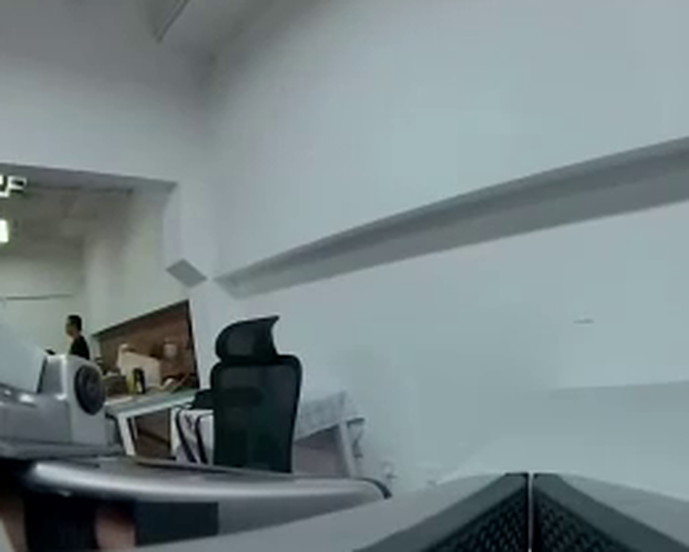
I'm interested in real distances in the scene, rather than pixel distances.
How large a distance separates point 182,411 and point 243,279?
890mm

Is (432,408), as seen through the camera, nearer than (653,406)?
No

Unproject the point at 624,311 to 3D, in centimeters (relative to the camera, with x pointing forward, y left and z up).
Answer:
(100.3, -82.8, -11.3)

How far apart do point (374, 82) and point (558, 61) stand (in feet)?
2.644

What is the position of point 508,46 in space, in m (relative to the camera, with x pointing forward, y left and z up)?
(1.173, -0.486, 0.794)

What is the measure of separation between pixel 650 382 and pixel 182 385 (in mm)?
3128

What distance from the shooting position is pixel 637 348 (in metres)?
0.969

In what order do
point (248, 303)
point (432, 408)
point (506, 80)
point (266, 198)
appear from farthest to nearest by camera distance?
1. point (248, 303)
2. point (266, 198)
3. point (432, 408)
4. point (506, 80)

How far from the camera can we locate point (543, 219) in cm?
121.1

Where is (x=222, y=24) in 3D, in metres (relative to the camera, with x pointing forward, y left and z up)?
(2.595, 0.914, 1.595)

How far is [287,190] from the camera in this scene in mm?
2052

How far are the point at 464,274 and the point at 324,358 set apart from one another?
930 mm

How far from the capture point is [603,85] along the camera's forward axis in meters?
0.929

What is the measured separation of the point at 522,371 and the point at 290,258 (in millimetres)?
1341

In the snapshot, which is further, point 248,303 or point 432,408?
point 248,303

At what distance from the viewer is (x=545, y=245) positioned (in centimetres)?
120.6

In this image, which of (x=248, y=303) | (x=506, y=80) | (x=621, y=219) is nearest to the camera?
(x=621, y=219)

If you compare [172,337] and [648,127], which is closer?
[648,127]

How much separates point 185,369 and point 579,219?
305.9 centimetres

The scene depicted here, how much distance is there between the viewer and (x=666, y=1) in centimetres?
76.8

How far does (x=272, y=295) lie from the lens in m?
2.420

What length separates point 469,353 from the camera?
1443mm

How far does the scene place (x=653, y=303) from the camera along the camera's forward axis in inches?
36.72
